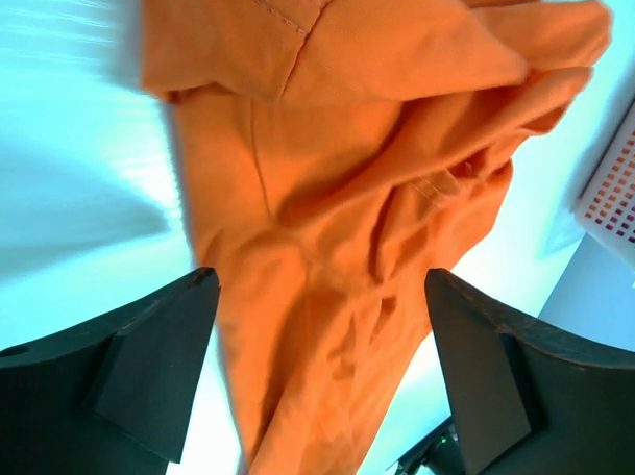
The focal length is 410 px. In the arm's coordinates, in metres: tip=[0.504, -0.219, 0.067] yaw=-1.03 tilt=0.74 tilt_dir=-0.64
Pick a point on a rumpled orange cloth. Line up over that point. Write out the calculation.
Rumpled orange cloth: pixel (365, 183)
Where the gripper would land: (265, 230)
Gap right in the picture ~ 0.039 m
Gap up in the picture ~ 0.015 m
Picture right, in the arm's axes = (cos(yaw), sin(yaw)) = (cos(-1.03), sin(-1.03)) = (0.515, -0.857)
Picture up, in the arm's axes = (-sin(yaw), cos(yaw)) = (0.857, 0.515)
Move = gap right * picture right + gap up * picture up = 0.039 * (0.515, -0.857) + 0.015 * (0.857, 0.515) = (0.033, -0.026) m
Goal = tip + move = (0.504, -0.219) + (0.033, -0.026) = (0.537, -0.245) m
Length of the move = sqrt(0.033**2 + (-0.026)**2) = 0.042 m
Lined up already (within 0.02 m)? 0.042 >= 0.02, so no
